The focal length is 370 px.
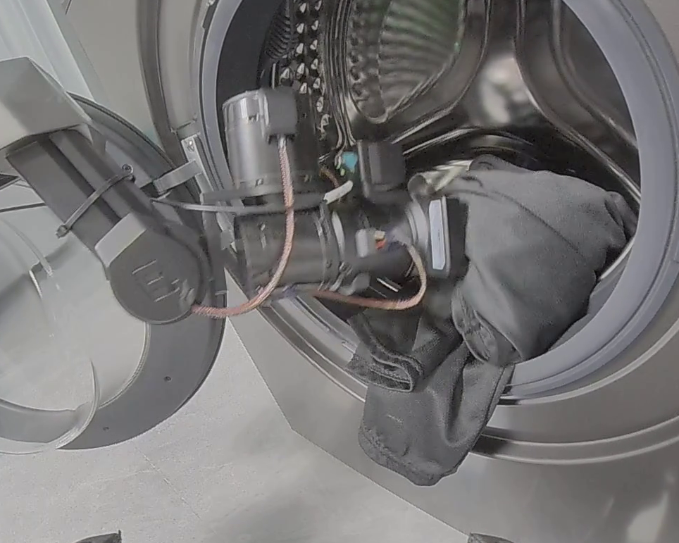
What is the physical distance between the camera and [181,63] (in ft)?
0.857

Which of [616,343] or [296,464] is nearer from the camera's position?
[616,343]

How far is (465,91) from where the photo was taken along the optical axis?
41.3 centimetres

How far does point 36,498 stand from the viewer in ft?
2.041

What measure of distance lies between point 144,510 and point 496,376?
0.706 metres

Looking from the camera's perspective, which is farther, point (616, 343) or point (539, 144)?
point (539, 144)

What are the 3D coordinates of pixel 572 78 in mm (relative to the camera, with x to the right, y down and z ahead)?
(236, -203, 332)

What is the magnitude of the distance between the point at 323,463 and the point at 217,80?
582 millimetres

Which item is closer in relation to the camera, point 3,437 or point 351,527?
point 3,437

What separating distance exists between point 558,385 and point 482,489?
185mm

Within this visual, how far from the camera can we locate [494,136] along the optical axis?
1.407 ft

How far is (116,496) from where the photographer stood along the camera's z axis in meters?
0.595

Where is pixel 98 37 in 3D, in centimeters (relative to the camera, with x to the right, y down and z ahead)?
(-22.0, -24.3, 28.9)

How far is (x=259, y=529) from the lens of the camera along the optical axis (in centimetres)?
48.6

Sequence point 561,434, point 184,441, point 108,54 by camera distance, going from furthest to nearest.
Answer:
point 184,441 → point 108,54 → point 561,434

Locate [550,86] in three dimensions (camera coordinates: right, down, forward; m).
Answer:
(0.219, -0.198, 0.349)

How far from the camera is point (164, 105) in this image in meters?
0.306

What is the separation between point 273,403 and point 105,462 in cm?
46.6

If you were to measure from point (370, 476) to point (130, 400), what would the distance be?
385 millimetres

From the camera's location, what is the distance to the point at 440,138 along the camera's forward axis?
47.9cm

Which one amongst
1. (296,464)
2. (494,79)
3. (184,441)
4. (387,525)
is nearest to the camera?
(494,79)

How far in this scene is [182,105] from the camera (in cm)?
29.5

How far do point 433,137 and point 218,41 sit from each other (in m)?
0.330
